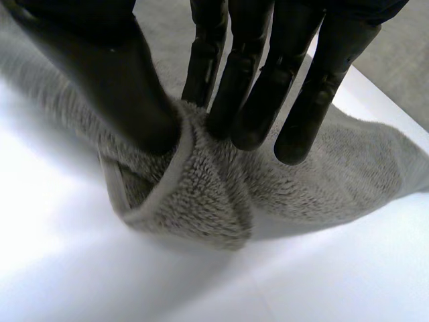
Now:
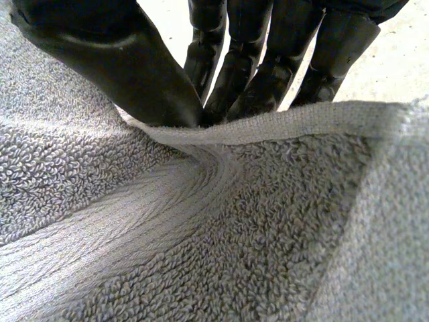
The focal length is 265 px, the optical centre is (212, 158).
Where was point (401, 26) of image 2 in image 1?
out of view
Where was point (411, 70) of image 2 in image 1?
out of view
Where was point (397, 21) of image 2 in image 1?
out of view
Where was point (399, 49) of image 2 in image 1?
out of view
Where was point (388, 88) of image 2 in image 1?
out of view
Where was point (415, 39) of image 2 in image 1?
out of view
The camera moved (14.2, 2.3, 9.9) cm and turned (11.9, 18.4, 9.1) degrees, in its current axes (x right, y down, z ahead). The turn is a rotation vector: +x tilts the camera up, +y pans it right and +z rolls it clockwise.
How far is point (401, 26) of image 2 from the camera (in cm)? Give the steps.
Match in image 1: out of view, so can't triangulate
Depth ≈ 38.3 cm
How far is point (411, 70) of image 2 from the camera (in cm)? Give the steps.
Match in image 1: out of view, so can't triangulate
Depth ≈ 38.0 cm
